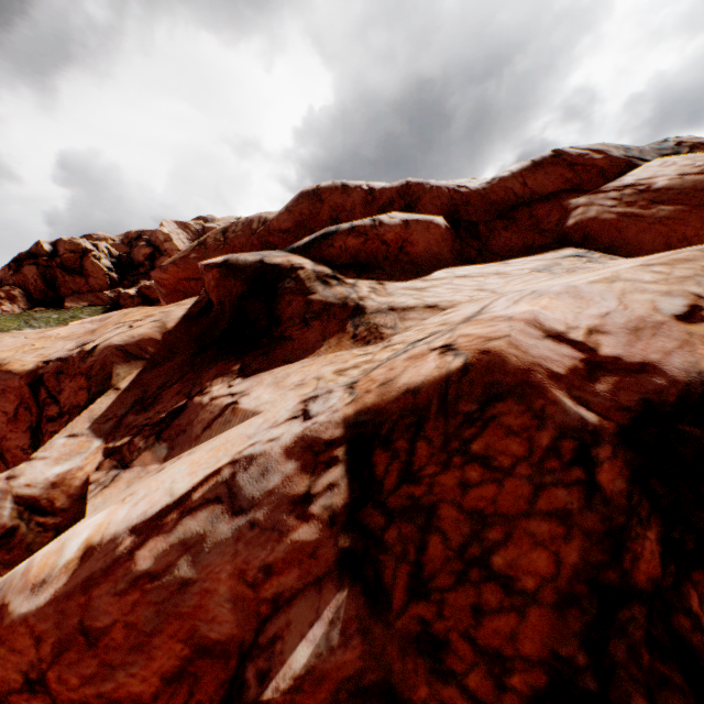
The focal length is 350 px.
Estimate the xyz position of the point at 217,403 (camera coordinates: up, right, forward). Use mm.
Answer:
(-1428, -3762, 9828)

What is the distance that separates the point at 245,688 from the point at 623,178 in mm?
21056

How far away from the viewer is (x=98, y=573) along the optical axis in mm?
4754

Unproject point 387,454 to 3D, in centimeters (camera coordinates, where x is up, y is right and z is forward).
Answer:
(-154, 53, 526)

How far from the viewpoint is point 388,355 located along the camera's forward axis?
25.6 feet

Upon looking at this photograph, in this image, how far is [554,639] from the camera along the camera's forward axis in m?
3.47

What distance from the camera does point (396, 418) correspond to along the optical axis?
216 inches

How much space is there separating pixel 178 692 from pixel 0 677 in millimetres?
2557

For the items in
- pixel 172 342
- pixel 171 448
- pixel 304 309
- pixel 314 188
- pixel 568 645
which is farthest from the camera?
pixel 314 188

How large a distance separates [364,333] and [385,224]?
6977 millimetres

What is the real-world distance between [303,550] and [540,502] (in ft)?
9.97

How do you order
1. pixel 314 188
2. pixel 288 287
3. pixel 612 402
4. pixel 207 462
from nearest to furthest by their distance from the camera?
1. pixel 612 402
2. pixel 207 462
3. pixel 288 287
4. pixel 314 188

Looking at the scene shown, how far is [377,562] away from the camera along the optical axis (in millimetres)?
4598

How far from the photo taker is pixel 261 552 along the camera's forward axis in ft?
15.6

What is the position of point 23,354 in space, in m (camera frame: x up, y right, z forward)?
(-0.12, -14.59, 15.64)

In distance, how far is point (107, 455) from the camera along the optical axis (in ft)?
33.1

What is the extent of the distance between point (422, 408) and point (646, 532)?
2.82 meters

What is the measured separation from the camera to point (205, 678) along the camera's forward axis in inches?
178

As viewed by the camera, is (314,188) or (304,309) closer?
(304,309)

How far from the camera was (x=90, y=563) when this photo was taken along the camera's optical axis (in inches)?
193

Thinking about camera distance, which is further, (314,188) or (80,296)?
(80,296)

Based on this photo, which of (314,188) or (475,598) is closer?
(475,598)

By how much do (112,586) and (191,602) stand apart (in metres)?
1.06
